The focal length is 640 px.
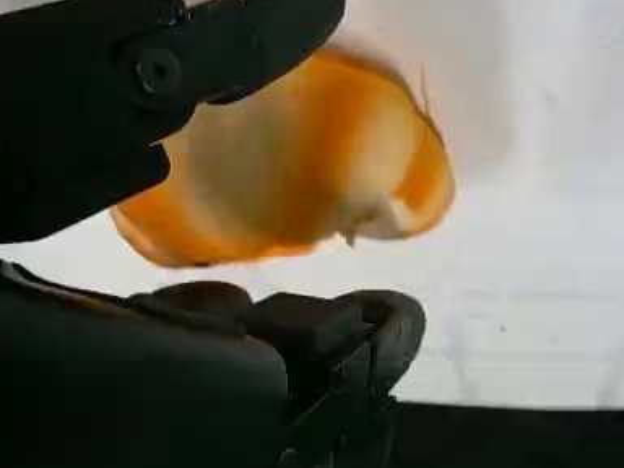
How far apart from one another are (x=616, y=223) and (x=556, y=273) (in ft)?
0.158

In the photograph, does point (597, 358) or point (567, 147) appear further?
point (597, 358)

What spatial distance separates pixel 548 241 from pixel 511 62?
0.344 feet

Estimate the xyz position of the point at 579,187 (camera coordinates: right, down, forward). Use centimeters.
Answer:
(8.8, -1.5, 21.2)

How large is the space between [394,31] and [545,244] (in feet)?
0.417

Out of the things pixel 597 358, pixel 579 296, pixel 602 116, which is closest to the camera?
pixel 602 116

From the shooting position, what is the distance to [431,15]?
0.501 feet

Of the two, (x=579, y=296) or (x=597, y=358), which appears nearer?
(x=579, y=296)

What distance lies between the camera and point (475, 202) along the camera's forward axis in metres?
0.227

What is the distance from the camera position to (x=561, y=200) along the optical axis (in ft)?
0.723

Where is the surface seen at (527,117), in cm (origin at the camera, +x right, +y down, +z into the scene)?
(6.2, -3.4, 18.3)

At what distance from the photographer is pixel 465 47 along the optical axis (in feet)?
0.528

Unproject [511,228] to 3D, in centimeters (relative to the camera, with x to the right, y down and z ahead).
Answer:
(7.5, -0.2, 24.3)

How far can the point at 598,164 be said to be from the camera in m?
0.199

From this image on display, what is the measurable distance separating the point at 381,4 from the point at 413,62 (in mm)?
22

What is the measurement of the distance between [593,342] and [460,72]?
0.222m

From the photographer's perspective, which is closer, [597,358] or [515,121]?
[515,121]

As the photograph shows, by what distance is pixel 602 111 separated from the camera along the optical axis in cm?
17.6

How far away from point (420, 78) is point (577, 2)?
44mm

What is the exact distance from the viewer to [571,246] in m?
0.248

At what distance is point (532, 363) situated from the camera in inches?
15.01

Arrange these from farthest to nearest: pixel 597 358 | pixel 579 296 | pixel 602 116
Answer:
pixel 597 358 → pixel 579 296 → pixel 602 116

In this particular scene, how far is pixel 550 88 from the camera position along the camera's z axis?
0.559 ft
